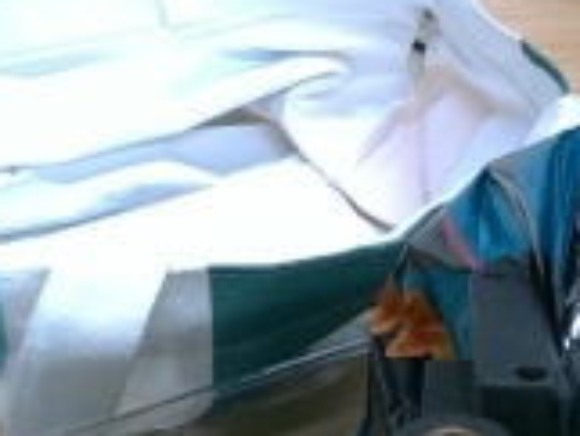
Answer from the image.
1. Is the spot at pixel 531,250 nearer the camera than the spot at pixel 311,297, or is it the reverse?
spot at pixel 531,250
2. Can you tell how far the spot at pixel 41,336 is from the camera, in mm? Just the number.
184
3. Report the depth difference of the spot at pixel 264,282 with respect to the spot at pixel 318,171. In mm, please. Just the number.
-193
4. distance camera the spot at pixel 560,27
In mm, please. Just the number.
604
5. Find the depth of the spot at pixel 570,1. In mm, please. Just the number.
649
